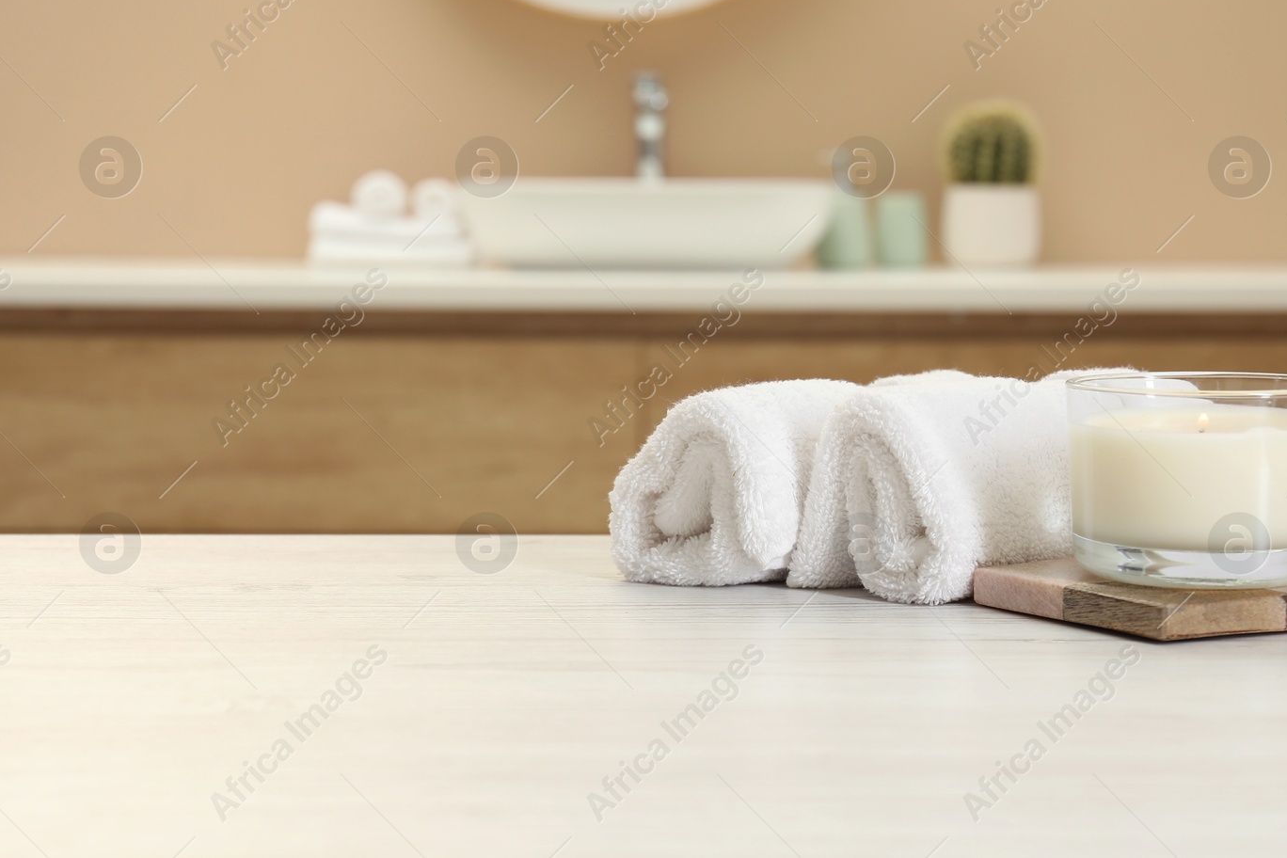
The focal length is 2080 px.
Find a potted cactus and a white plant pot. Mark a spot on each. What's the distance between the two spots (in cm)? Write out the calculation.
Potted cactus: at (991, 185), depth ≈ 209.7 cm
White plant pot: at (992, 223), depth ≈ 209.3 cm
Offset across the image ≈ 3.8 cm
Depth offset = 209.7 − 209.3 = 0.4 cm
Distance = √(offset across the image² + depth offset²) = √(3.8² + 0.4²) = 3.8 cm
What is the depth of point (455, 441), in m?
1.743
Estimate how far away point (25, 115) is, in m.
2.216
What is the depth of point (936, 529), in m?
0.970
